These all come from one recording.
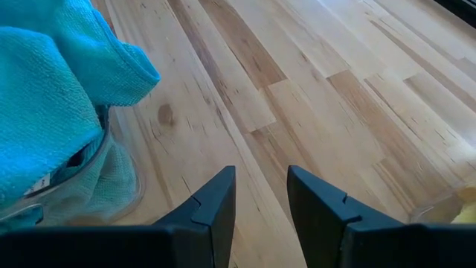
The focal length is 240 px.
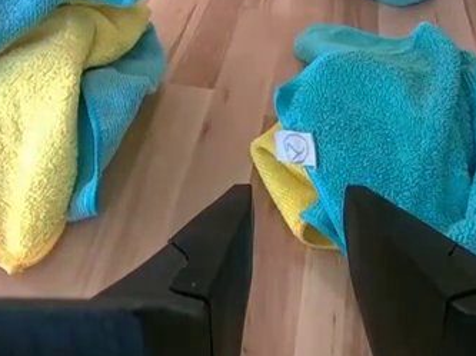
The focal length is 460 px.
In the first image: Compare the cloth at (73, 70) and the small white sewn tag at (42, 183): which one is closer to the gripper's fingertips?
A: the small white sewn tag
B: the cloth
A
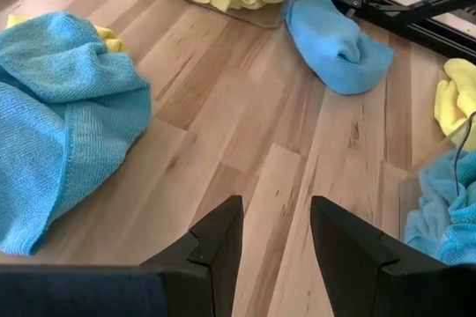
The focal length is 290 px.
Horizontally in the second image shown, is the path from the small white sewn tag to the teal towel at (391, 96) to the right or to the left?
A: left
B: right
B
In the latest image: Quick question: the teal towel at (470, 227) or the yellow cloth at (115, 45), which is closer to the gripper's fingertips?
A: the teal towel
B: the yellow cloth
A
